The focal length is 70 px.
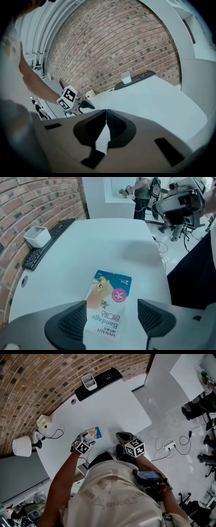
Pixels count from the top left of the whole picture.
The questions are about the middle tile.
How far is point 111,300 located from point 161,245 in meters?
1.694

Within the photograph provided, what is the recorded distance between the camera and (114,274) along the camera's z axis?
6.64 inches

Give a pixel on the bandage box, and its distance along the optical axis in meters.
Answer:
(109, 299), 0.134 meters

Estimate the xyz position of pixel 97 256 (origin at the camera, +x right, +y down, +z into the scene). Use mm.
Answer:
(-38, -26, 234)

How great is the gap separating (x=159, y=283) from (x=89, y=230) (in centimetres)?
37.4

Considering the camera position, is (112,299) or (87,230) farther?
(87,230)

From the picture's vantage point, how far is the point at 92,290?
0.148 m

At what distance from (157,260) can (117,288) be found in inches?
6.74

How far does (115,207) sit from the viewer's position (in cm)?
75.0

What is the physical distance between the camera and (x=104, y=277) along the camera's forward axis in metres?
0.164

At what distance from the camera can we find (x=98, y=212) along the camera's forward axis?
0.824 m

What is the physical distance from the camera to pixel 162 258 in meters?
1.086

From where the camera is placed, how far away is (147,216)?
71.47 inches

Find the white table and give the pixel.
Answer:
(101,248)

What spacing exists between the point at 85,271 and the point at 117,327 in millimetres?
161

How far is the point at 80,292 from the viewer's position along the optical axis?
167 millimetres

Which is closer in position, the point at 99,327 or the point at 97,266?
the point at 99,327

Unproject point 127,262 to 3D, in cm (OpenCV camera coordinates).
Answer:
(6.0, -0.4, 20.8)

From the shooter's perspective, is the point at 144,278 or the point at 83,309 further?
the point at 144,278
